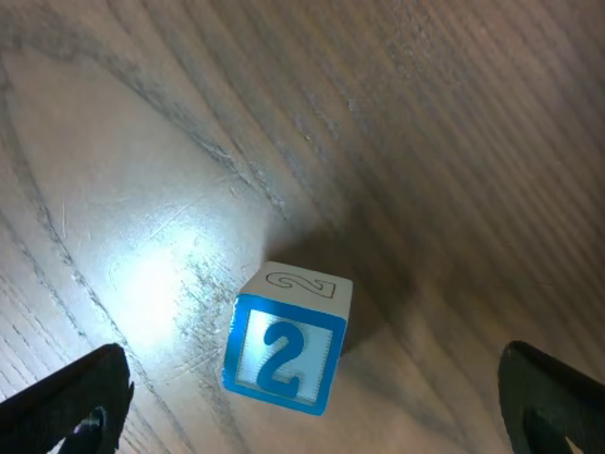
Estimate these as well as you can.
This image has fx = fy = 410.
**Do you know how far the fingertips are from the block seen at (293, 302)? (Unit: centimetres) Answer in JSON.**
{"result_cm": 1.8}

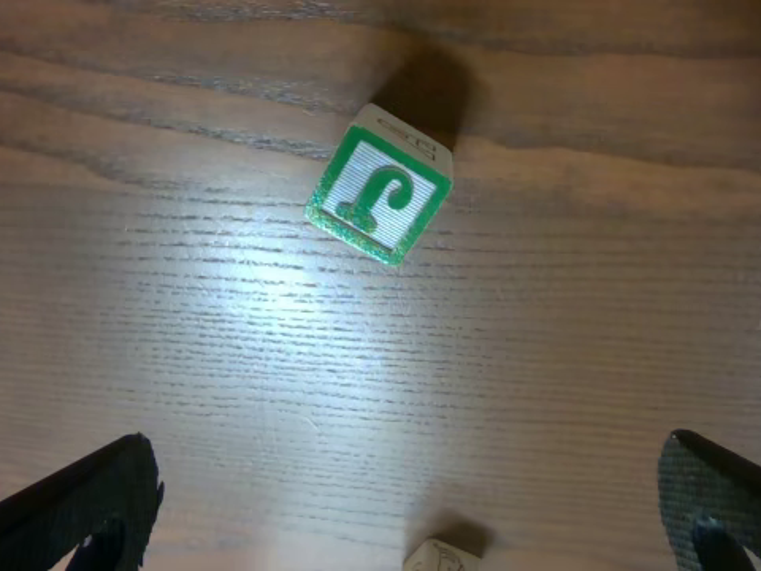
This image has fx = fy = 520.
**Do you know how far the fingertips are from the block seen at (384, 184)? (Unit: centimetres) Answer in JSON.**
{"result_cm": 7.0}

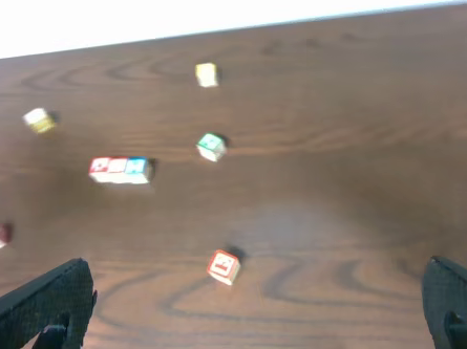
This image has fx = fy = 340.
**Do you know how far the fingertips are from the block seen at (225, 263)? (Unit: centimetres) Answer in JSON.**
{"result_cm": 35.8}

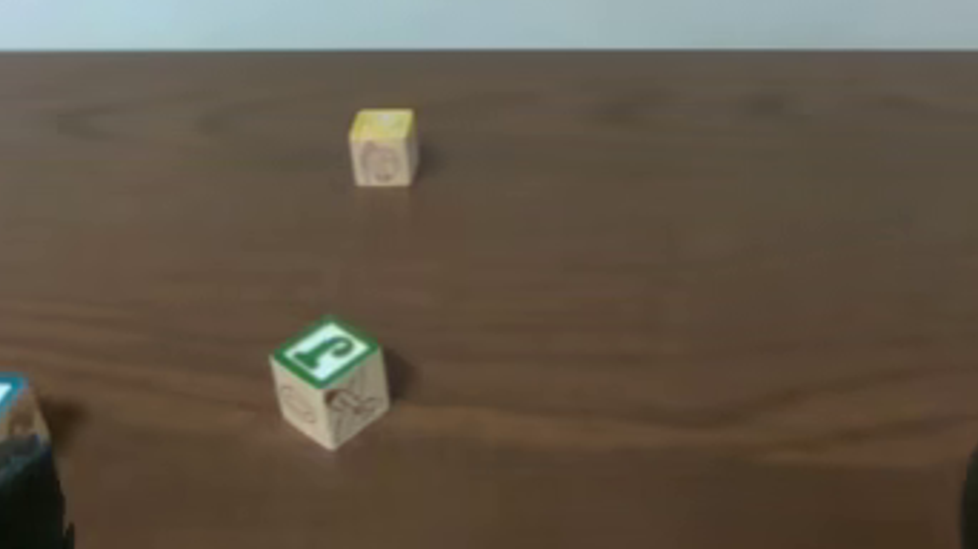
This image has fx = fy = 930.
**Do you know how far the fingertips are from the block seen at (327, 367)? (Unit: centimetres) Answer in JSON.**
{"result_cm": 24.5}

